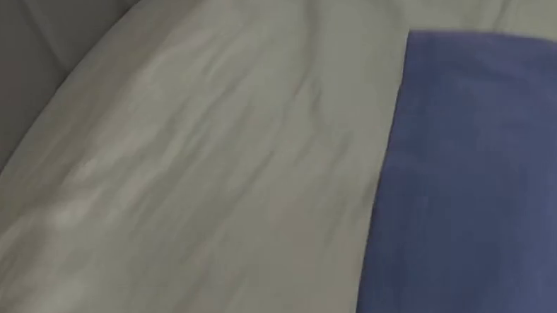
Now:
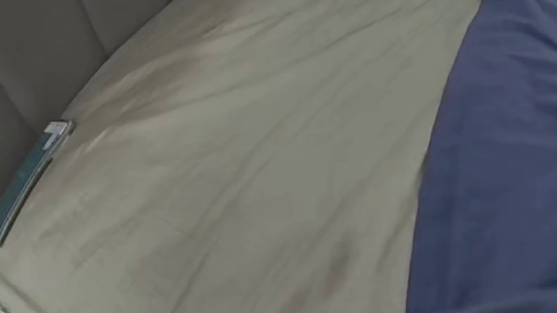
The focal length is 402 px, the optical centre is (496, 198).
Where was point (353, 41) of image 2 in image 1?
[189, 253]
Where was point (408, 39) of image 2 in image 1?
[259, 260]
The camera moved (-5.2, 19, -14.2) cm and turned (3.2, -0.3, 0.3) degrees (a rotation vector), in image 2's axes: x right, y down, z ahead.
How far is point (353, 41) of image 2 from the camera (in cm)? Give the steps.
Same point in image 1: (189, 253)
Lens distortion: too large to triangulate
Depth ≈ 33.7 cm
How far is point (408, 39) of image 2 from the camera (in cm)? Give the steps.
Same point in image 1: (259, 260)
Lens distortion: too large to triangulate
Depth ≈ 33.8 cm
